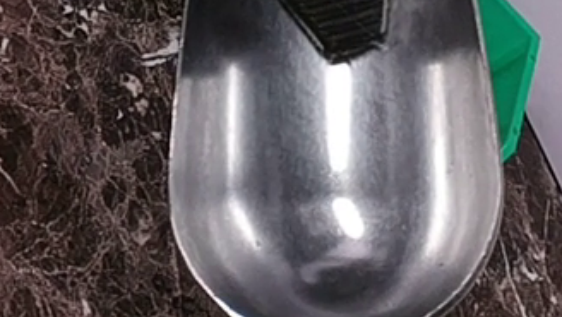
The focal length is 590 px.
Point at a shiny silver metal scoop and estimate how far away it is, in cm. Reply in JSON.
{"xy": [336, 189], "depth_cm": 12.7}
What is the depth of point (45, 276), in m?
0.27
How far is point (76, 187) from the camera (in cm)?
29.7
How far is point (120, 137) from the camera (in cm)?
32.6
